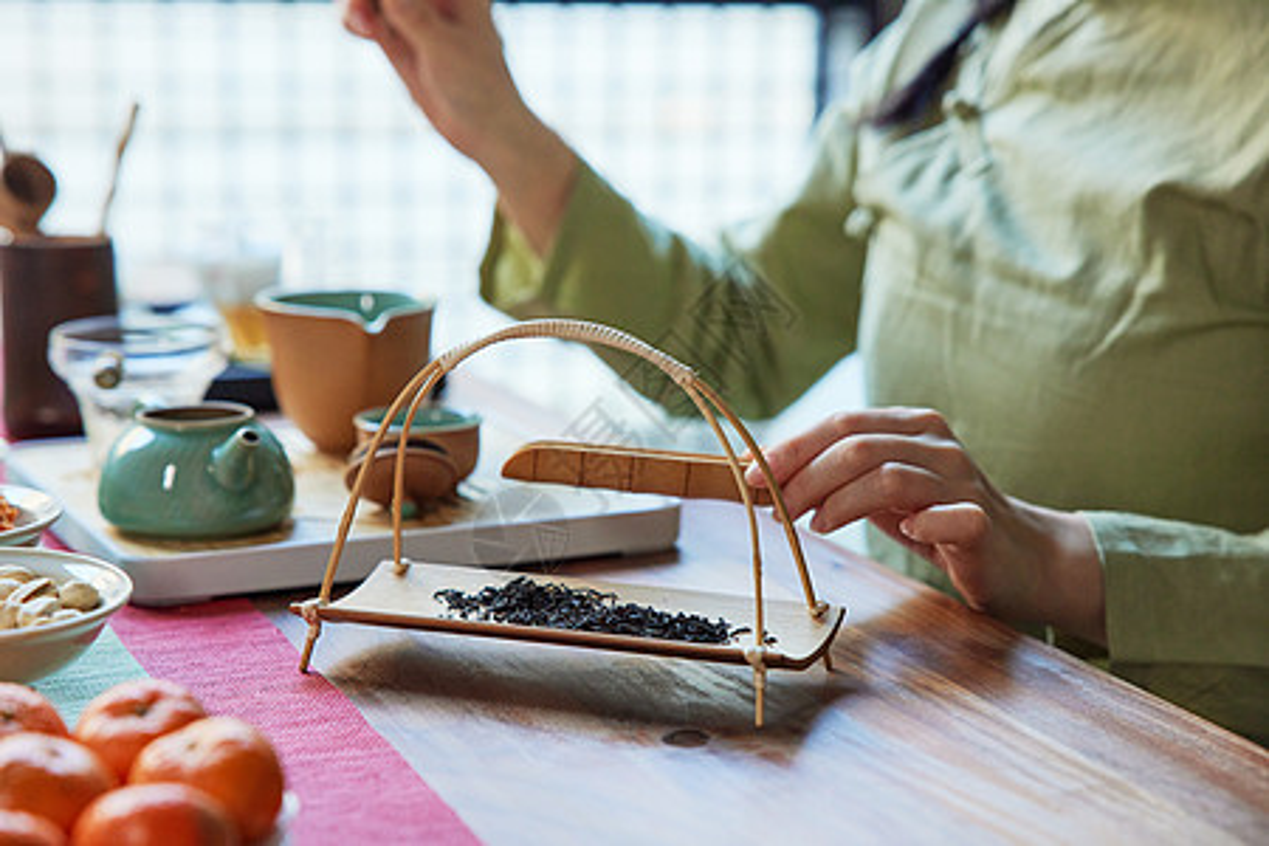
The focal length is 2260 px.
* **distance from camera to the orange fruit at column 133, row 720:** 0.80m
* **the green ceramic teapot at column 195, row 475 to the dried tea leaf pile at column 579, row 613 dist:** 0.21m
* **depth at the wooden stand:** 0.95m
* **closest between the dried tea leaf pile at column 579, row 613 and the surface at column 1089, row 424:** The dried tea leaf pile at column 579, row 613
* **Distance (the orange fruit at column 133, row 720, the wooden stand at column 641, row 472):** 0.25m
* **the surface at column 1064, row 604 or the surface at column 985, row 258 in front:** The surface at column 1064, row 604
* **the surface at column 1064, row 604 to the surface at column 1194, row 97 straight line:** 0.29m
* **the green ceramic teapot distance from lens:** 1.02m
